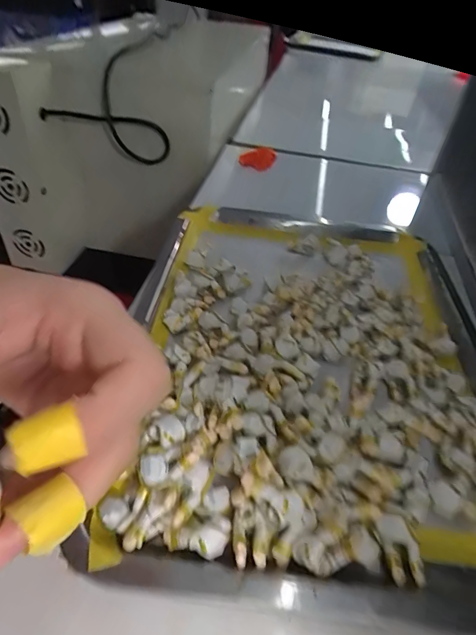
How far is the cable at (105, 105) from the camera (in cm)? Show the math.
Opposite edges: (154, 30), (153, 165)
Actual span ≈ 17.8 cm
Span in pixels = sqrt((154 - 153)^2 + (165 - 30)^2) = 135 px
Focal length ≈ 400 px
Distance from the camera = focal length * actual span / span in pixels = 400 * 17.8 / 135 = 52.7 cm
